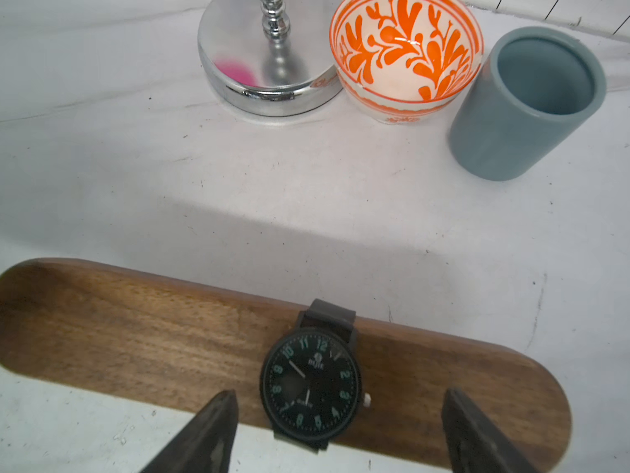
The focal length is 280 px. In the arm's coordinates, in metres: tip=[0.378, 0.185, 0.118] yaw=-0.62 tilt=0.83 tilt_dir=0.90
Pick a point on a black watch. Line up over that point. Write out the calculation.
Black watch: pixel (310, 382)
Going straight down, the gripper lands at: (337, 401)
Offset right in the picture ≈ -0.010 m
Offset up in the picture ≈ 0.006 m
Picture right, in the arm's axes = (cos(yaw), sin(yaw)) = (cos(-0.62), sin(-0.62)) = (0.814, -0.581)
Picture up, in the arm's axes = (-sin(yaw), cos(yaw)) = (0.581, 0.814)
Move = offset right × picture right + offset up × picture up = -0.010 × (0.814, -0.581) + 0.006 × (0.581, 0.814) = (-0.005, 0.011) m
Goal = tip + move = (0.378, 0.185) + (-0.005, 0.011) = (0.373, 0.196) m
Length of the move = √((-0.005)² + 0.011²) = 0.012 m
Lined up before the move (within 0.02 m)? 0.012 < 0.02, so yes
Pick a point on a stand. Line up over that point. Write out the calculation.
Stand: pixel (124, 340)
Going straight down, the gripper lands at: (337, 401)
Offset right in the picture ≈ -0.093 m
Offset up in the picture ≈ 0.021 m
Picture right, in the arm's axes = (cos(yaw), sin(yaw)) = (cos(-0.62), sin(-0.62)) = (0.814, -0.581)
Picture up, in the arm's axes = (-sin(yaw), cos(yaw)) = (0.581, 0.814)
Move = offset right × picture right + offset up × picture up = -0.093 × (0.814, -0.581) + 0.021 × (0.581, 0.814) = (-0.064, 0.071) m
Goal = tip + move = (0.378, 0.185) + (-0.064, 0.071) = (0.314, 0.256) m
Length of the move = √((-0.064)² + 0.071²) = 0.096 m
Lined up before the move (within 0.02 m)? 0.096 ≥ 0.02, so no
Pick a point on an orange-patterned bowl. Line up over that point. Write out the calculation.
Orange-patterned bowl: pixel (406, 56)
Going straight down, the gripper lands at: (337, 401)
Offset right in the picture ≈ 0.063 m
Offset up in the picture ≈ 0.255 m
Picture right, in the arm's axes = (cos(yaw), sin(yaw)) = (cos(-0.62), sin(-0.62)) = (0.814, -0.581)
Picture up, in the arm's axes = (-sin(yaw), cos(yaw)) = (0.581, 0.814)
Move = offset right × picture right + offset up × picture up = 0.063 × (0.814, -0.581) + 0.255 × (0.581, 0.814) = (0.199, 0.171) m
Goal = tip + move = (0.378, 0.185) + (0.199, 0.171) = (0.577, 0.356) m
Length of the move = √(0.199² + 0.171²) = 0.262 m
Lined up before the move (within 0.02 m)? 0.262 ≥ 0.02, so no
